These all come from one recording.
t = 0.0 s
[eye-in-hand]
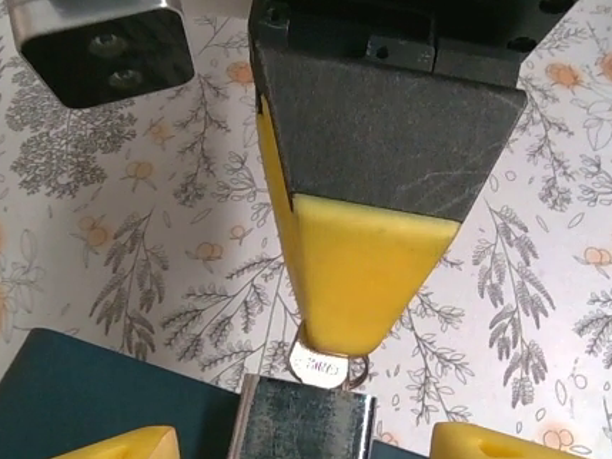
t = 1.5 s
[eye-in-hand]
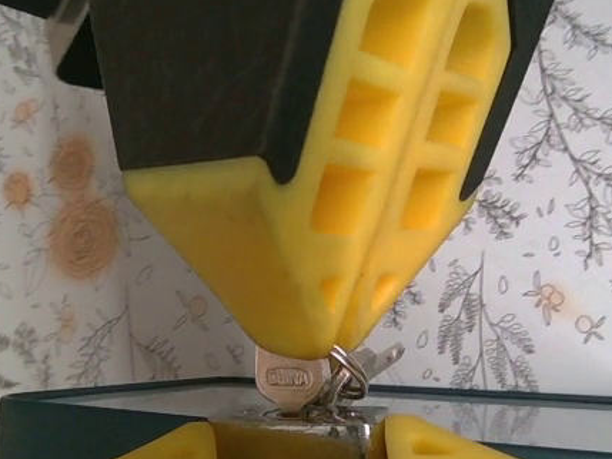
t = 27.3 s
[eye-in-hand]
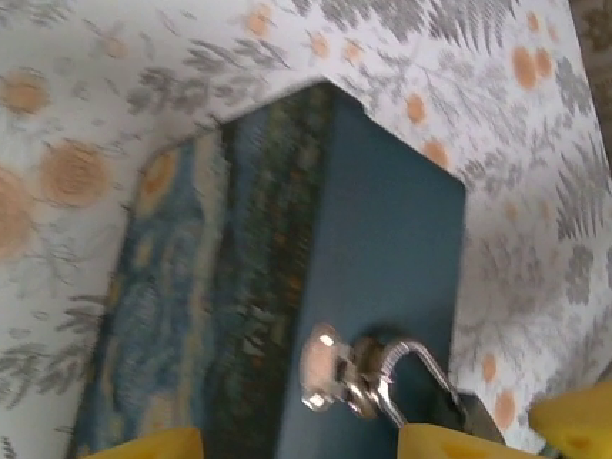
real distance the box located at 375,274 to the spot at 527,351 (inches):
14
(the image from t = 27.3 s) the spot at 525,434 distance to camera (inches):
18
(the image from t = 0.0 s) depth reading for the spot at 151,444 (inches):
3
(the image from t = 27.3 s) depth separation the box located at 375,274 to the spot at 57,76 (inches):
3
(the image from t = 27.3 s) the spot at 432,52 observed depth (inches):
17
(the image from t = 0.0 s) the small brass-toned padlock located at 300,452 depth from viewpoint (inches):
5
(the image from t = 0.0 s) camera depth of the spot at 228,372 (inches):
10
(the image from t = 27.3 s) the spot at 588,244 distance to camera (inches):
22
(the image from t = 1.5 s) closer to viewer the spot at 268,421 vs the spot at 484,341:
spot at 268,421
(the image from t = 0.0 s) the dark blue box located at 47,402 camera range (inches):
5
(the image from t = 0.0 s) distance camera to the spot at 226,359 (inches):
10
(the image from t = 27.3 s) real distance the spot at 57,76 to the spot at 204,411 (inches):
6
